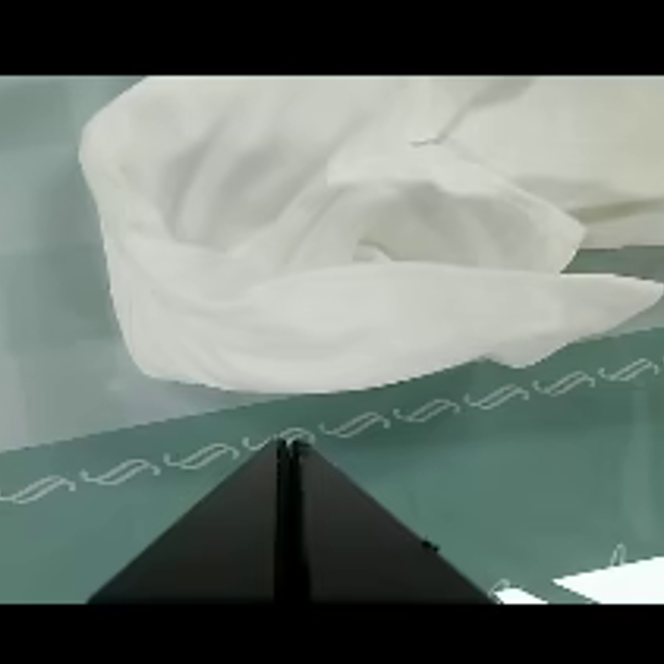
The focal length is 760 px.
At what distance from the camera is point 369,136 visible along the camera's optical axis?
313 mm

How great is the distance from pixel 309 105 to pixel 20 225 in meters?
0.123

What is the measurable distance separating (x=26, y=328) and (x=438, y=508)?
0.199 meters

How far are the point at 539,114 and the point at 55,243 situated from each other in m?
0.211

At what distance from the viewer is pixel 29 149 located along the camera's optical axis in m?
0.288

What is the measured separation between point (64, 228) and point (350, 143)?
120mm

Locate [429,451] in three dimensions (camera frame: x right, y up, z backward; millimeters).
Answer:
(45, -55, -349)

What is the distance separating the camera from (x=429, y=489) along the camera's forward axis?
0.351m

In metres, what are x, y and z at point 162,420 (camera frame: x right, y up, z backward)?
(-0.071, -0.037, -0.315)

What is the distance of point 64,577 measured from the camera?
1.026 ft

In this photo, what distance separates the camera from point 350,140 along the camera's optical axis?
1.020 ft

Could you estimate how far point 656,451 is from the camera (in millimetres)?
380

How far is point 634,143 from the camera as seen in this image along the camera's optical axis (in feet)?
1.132

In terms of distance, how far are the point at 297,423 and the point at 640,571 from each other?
0.648ft

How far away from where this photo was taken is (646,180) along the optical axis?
0.347m

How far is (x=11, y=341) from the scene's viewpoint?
295 mm

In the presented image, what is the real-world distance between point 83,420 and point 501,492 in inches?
7.68

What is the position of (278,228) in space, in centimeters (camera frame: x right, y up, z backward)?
(-2.2, 4.3, -31.0)
